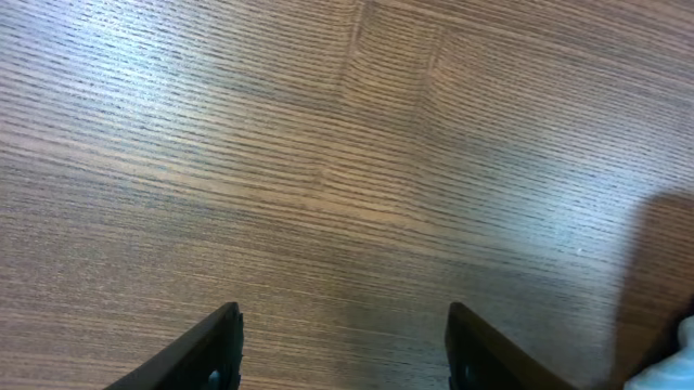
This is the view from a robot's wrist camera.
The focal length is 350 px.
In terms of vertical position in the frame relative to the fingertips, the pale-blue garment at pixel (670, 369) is further down.
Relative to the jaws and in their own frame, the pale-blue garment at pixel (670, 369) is 7.0 inches right, 3.9 inches down and 2.4 inches forward.
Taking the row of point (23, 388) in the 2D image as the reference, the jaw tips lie above it.
